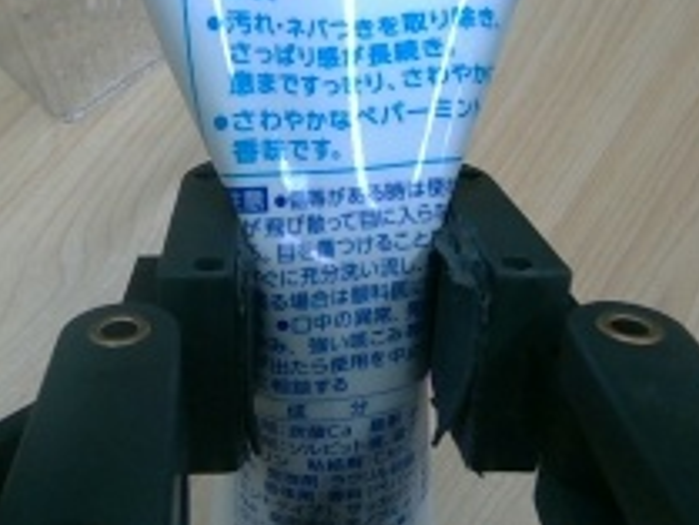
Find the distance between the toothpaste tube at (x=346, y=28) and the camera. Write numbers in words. Three inches
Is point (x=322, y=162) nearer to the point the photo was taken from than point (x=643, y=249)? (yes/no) Yes
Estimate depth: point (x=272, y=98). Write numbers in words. Three inches
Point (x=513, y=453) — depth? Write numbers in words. Four inches
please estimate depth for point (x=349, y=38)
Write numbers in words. Three inches
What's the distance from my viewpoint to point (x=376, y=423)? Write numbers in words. Four inches
